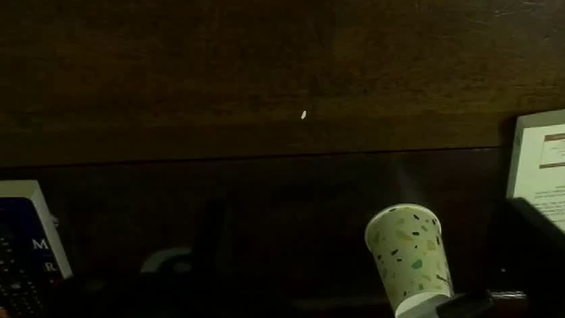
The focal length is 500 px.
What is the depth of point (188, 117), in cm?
49.0
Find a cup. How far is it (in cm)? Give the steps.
Location: (404, 230)
Endpoints: (379, 272), (444, 253)
Apparent size = sqrt((444 - 379)**2 + (272 - 253)**2) = 68 px
True size ~ 6.8 cm
Distance = focal length * true size / apparent size = 500 * 6.8 / 68 = 50.0 cm
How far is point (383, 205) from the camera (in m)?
0.544
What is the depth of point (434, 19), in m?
0.444
